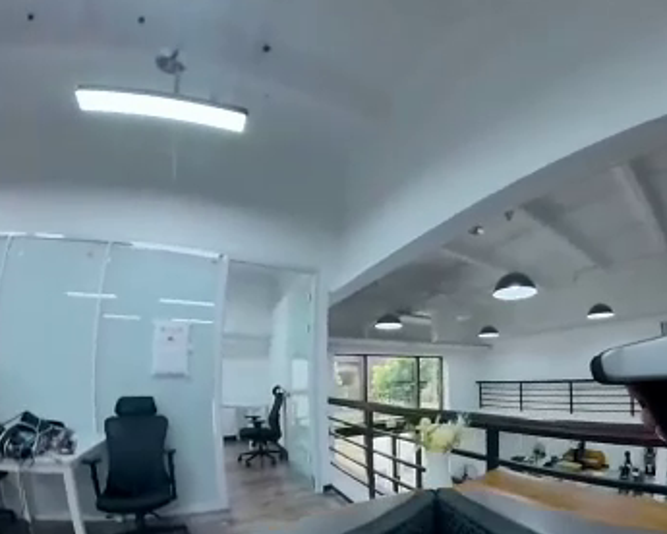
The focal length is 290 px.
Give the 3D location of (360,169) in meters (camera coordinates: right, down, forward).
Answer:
(0.263, -1.077, 3.316)

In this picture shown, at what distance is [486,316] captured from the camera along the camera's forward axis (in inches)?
259.40

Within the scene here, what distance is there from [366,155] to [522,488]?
10.705 feet

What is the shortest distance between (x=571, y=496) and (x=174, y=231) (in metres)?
3.527

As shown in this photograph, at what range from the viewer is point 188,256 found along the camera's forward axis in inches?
115.55

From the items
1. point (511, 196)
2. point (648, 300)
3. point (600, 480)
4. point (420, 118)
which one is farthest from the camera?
point (648, 300)

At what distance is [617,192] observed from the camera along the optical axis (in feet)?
10.031

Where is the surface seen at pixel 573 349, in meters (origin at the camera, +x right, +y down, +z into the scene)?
(5.607, 1.680, 5.183)

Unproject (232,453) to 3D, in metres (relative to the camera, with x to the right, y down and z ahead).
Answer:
(-1.767, 2.785, 4.104)

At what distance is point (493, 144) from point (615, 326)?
627.2 centimetres

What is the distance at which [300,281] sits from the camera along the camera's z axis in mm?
3733

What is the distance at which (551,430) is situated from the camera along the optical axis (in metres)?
0.851

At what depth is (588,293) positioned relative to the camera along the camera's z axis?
496.8 cm

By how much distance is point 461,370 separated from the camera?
6805 millimetres

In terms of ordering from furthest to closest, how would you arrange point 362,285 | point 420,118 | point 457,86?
point 362,285
point 420,118
point 457,86

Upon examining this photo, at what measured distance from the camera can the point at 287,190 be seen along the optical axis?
3528mm

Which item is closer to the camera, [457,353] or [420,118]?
[420,118]

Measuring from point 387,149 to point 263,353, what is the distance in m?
4.181

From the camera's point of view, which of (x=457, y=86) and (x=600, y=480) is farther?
(x=457, y=86)

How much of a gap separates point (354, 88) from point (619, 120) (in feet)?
7.272

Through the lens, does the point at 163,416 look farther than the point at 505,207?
Yes

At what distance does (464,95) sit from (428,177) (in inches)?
25.07

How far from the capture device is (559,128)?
112.0 centimetres
